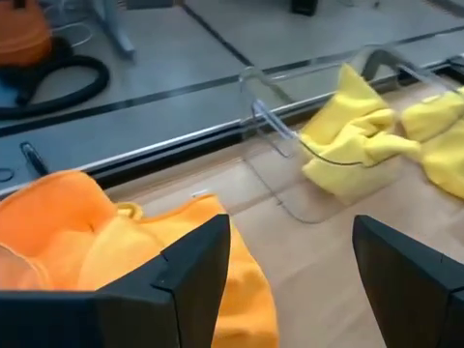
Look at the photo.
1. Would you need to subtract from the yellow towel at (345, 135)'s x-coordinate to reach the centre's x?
yes
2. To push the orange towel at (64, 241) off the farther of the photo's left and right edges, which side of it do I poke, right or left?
left
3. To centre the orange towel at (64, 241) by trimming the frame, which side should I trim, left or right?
right
